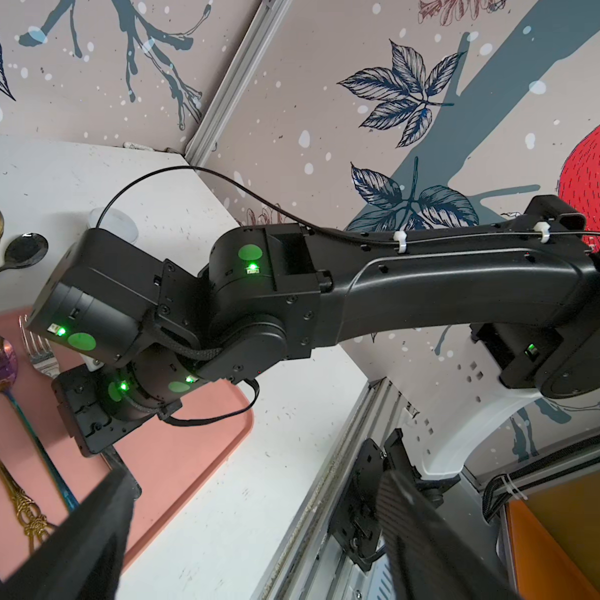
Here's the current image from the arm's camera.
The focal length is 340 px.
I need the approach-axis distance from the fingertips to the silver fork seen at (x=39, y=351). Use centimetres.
23.6 cm ahead.
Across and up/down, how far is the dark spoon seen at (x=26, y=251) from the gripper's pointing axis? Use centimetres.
The in-plane displacement from the gripper axis to the dark spoon seen at (x=26, y=251) amounts to 29.1 cm left and 5.9 cm down.
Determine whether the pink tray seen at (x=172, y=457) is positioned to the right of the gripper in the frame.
no
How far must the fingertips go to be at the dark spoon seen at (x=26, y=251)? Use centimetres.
Roughly 45.0 cm.
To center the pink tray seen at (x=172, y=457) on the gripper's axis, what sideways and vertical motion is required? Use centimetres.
In the gripper frame, pointing the fingers straight at the pink tray seen at (x=172, y=457) calls for a shift of 9.9 cm left and 24.5 cm down.
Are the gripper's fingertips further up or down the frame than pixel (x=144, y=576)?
The gripper's fingertips are further up in the frame.
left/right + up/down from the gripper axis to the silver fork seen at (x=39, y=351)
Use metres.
It's 0.236 m left and 0.129 m down in the gripper's frame.
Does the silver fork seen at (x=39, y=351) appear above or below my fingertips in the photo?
In the photo, the silver fork seen at (x=39, y=351) is above the fingertips.
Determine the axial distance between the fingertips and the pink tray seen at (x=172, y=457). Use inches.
Close to 8.0 in.
